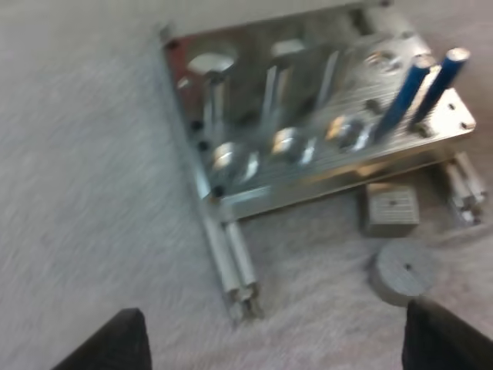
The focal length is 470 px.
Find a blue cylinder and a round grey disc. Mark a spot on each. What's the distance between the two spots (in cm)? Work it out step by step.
Blue cylinder: at (421, 65), depth ≈ 37.6 cm
Round grey disc: at (404, 267), depth ≈ 36.5 cm
Gap in the image plane ≈ 16.0 cm
Depth gap = 37.6 − 36.5 = 1.1 cm
Total distance = √(gap in the image plane² + depth gap²) = √(16.0² + 1.1²) = 16.0 cm
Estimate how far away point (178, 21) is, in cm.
51.6
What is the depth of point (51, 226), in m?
0.40
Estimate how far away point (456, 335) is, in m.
0.08
